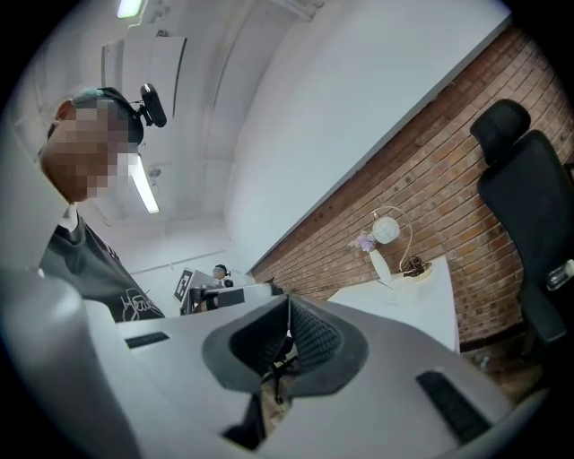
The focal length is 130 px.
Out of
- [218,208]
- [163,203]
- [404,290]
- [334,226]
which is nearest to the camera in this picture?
[404,290]

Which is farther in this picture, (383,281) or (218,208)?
(218,208)

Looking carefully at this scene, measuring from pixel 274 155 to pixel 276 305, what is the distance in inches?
54.05

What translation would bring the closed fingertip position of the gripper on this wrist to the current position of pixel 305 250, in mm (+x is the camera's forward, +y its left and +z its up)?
(1256, -177, -165)

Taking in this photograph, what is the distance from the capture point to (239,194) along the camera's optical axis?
2.134 m

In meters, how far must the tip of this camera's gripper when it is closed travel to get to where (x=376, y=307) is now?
0.671

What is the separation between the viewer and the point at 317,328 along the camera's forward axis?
7.1 cm

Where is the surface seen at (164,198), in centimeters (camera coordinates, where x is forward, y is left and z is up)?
(211.3, 247.4, 61.2)

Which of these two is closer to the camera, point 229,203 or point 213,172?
point 213,172

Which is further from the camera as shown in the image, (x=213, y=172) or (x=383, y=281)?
(x=213, y=172)

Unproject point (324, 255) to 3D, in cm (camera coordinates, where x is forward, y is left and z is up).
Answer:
(117.2, -31.5, -23.0)

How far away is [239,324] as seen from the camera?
0.061 metres

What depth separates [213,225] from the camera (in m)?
3.209

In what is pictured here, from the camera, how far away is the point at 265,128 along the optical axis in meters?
1.264

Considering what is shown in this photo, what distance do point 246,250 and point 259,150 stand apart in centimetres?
169.9

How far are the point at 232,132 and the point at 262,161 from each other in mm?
935

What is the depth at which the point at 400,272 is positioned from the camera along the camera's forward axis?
68.1 centimetres

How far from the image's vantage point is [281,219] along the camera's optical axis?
4.392ft

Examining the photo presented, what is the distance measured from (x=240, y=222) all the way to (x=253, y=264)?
2.490 feet

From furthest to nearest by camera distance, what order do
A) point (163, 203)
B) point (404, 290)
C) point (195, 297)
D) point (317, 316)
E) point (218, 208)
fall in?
point (218, 208)
point (163, 203)
point (404, 290)
point (195, 297)
point (317, 316)

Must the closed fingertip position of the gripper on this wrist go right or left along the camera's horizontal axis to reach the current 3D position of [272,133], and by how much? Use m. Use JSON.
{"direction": "left", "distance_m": 0.158}

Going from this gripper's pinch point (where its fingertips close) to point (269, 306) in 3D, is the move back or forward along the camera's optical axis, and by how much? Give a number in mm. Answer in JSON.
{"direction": "back", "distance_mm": 21}

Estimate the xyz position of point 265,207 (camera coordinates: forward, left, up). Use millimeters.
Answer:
(1544, 275, 252)

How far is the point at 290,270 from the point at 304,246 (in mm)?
470

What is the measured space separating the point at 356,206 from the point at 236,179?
201.6 cm

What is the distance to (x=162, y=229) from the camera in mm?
2567

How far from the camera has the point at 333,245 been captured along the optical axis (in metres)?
1.077
